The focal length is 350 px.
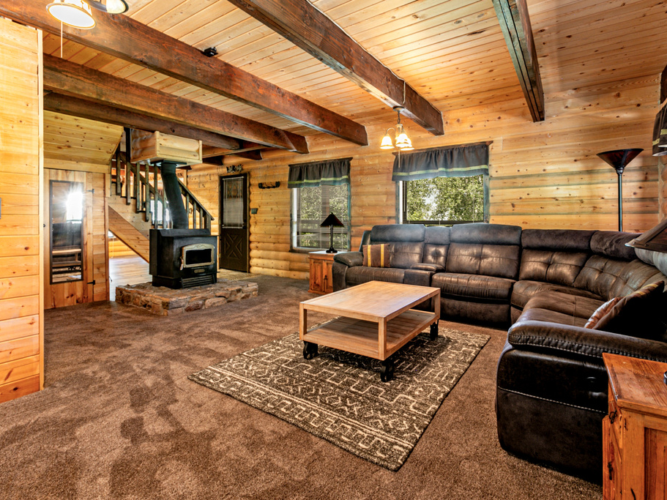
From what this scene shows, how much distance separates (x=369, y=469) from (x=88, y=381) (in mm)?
1956

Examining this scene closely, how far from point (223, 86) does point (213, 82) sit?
121mm

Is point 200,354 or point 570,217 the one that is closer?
point 200,354

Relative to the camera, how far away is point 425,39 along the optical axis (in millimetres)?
2828

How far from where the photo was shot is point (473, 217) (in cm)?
474

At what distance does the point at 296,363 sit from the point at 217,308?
6.80 ft

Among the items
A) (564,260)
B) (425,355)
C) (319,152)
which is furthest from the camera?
(319,152)

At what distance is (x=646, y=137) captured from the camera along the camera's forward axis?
3.61 meters

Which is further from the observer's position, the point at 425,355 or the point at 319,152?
the point at 319,152

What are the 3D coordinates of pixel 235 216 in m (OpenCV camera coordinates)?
(-2.07, -0.71, 7.46)

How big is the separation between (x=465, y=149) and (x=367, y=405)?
3.74 meters

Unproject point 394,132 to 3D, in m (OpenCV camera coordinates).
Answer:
(0.93, -1.78, 5.29)

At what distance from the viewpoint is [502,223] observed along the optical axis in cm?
449

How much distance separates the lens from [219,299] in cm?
447

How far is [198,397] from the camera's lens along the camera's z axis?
2129 millimetres

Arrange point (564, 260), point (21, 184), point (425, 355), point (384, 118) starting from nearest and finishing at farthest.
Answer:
point (21, 184), point (425, 355), point (564, 260), point (384, 118)

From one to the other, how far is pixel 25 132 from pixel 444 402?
2968mm

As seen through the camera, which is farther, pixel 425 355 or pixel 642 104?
pixel 642 104

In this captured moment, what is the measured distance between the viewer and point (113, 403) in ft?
6.78

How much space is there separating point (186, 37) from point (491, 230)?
363 centimetres

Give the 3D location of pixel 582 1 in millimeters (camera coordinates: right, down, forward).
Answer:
(1676, -1669, 2314)

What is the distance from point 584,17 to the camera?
2500 mm

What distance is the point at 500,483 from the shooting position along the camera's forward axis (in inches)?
55.7
